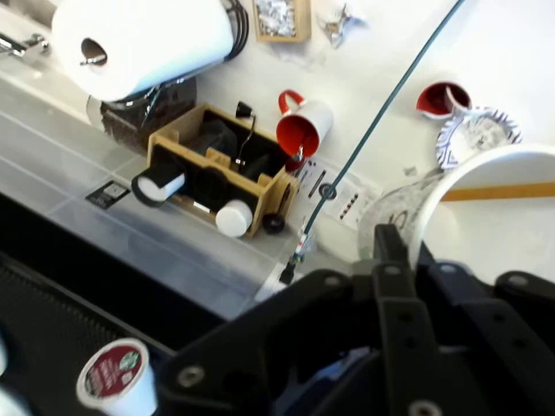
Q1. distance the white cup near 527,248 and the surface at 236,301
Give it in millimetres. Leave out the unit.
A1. 644

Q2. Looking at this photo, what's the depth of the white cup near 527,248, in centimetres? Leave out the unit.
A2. 19.9

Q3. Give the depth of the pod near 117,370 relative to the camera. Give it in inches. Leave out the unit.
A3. 12.6

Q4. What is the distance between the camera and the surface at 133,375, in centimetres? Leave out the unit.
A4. 31.3

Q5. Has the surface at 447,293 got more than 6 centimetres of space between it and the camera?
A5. yes

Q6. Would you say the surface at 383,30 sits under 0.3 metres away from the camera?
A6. no

